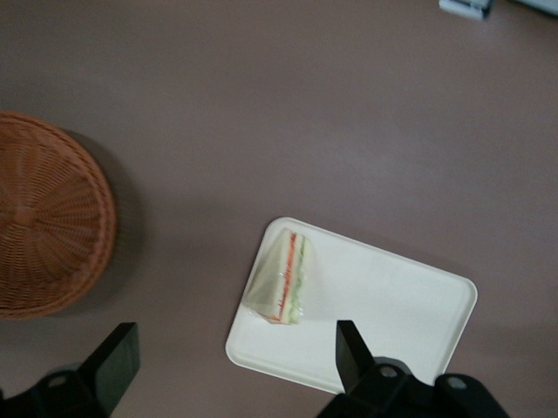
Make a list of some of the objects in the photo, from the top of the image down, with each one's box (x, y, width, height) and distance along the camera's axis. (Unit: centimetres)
- brown wicker basket: [0, 111, 116, 208]; 51.3 cm
- white rectangular tray: [226, 218, 251, 175]; 57.9 cm
- wrapped sandwich: [243, 229, 69, 95]; 55.7 cm

